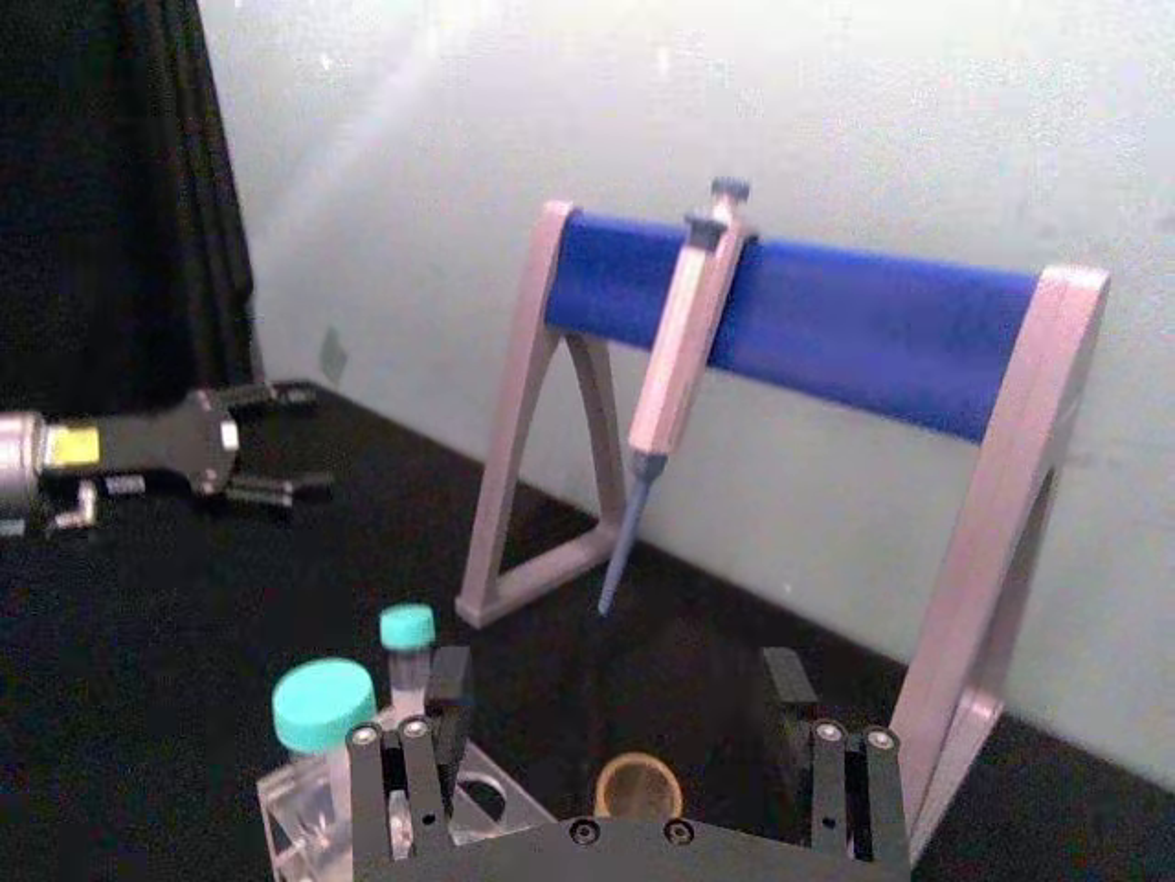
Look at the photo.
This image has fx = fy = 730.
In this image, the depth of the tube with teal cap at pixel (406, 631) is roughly 291 millimeters.
